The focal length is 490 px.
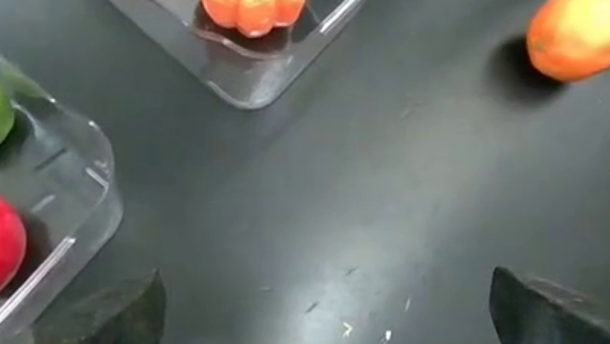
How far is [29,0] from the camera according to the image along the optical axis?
1.174 feet

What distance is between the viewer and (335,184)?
36.5 centimetres

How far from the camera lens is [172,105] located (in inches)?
14.08

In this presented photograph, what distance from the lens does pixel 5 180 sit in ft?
1.055

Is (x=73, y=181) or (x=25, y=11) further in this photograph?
(x=25, y=11)

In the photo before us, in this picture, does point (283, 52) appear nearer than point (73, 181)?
No

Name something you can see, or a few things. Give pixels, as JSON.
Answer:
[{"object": "clear plastic tub", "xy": [70, 212]}]

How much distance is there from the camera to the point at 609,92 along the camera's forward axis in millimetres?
434

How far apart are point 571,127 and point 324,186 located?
21.8 cm

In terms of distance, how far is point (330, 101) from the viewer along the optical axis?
0.382 m

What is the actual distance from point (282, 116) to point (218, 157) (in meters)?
0.057

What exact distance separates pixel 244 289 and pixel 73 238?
0.115 m

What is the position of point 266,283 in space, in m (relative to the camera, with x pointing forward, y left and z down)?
(0.338, 0.026, 0.078)

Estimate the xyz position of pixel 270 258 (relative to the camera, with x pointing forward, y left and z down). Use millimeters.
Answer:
(343, 25, 61)

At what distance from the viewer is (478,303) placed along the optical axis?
0.362 meters

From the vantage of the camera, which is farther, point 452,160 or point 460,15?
point 460,15

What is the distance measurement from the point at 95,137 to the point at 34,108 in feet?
0.153

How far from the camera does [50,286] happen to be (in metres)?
0.310
